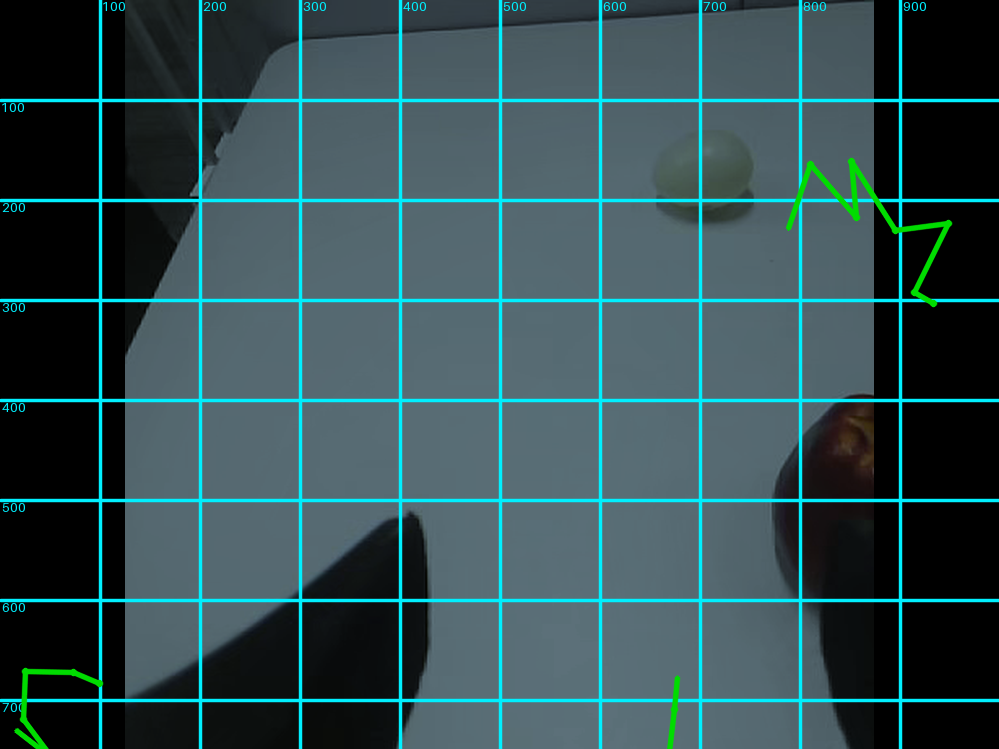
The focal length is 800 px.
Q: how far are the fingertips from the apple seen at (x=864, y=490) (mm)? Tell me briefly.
approx 186 mm
